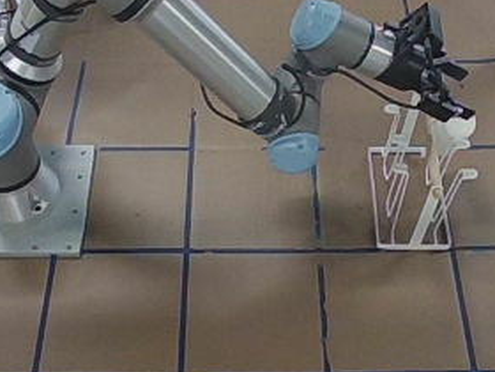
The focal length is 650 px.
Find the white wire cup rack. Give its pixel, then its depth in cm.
(409, 211), 121.2 cm
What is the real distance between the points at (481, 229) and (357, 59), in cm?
40.9
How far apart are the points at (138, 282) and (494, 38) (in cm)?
96.0
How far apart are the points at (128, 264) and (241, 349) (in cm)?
26.3
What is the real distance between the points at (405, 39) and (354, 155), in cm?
32.1
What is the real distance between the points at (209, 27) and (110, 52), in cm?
66.8
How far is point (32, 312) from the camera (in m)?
1.12
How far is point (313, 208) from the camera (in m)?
1.23
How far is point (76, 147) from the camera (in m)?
1.29
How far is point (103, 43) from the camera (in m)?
1.45
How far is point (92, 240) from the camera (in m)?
1.19
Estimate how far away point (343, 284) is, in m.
1.15
